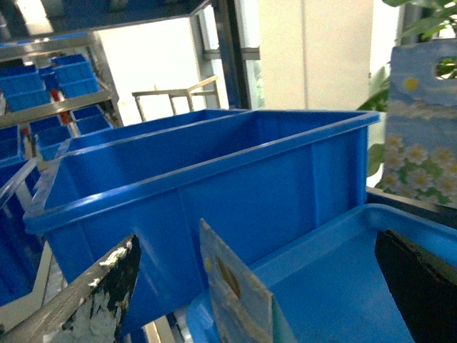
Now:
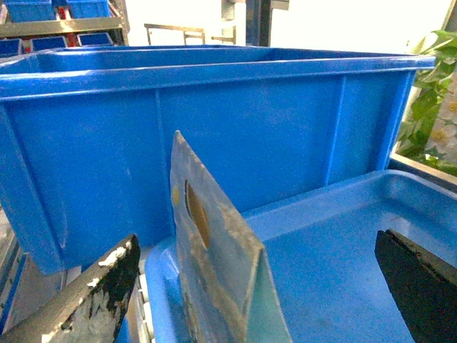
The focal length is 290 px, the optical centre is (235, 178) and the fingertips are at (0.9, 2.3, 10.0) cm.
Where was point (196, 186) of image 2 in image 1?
[226, 260]
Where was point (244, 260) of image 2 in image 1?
[263, 303]
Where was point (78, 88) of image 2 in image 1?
[122, 200]
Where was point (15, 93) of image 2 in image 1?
[82, 213]
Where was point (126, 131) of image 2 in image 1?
[160, 222]
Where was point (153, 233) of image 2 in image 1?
[187, 292]
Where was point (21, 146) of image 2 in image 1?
[92, 250]
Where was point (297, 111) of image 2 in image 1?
[283, 176]
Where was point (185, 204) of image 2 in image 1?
[217, 271]
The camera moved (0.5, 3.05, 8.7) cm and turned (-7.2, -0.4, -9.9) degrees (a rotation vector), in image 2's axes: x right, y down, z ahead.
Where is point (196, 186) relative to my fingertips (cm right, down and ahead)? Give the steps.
Same point in image 1: (226, 260)
Lens distortion: small
Corrected for the turn = (226, 260) rotated by (7.2, 0.4, 9.9) degrees = (218, 219)
Parallax in y = 219 - 186 = 33 px
Pixels from centre = 219 - 178 = 41 px
Depth = (focal length * move down - pixels from centre * move ahead) / parallax = (290 * 3.05 - 41 * 8.7) / 33 = (884.5 - 356.7) / 33 = 527.8 / 33 = 16.0 cm
Right of the camera = (x - centre x) * depth / focal length = (196 - 235) * 16.0 / 290 = -2.2 cm
Down from the camera = (y - centre y) * depth / focal length = (186 - 178) * 16.0 / 290 = 0.4 cm
Offset = (right, down, depth) - fingertips = (-2.2, 0.4, 16.0) - (0.9, 2.3, 10.0) = (-3.1, -1.9, 6.0) cm
If I closed now, would that point be between the fingertips? no
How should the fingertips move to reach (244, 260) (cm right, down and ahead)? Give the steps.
Same point in image 1: (263, 303)
Lens distortion: small
Corrected for the turn = (263, 303) rotated by (7.2, 0.4, 9.9) degrees = (246, 265)
Parallax in y = 265 - 260 = 5 px, too small to triangulate
Depth ≈ 10.3 cm
Right of the camera = (x - centre x) * depth / focal length = (244 - 235) * 10.3 / 290 = 0.3 cm
Down from the camera = (y - centre y) * depth / focal length = (260 - 178) * 10.3 / 290 = 2.9 cm
Offset = (right, down, depth) - fingertips = (0.3, 2.9, 10.3) - (0.9, 2.3, 10.0) = (-0.6, 0.6, 0.3) cm
If I closed now, would that point be between the fingertips? yes
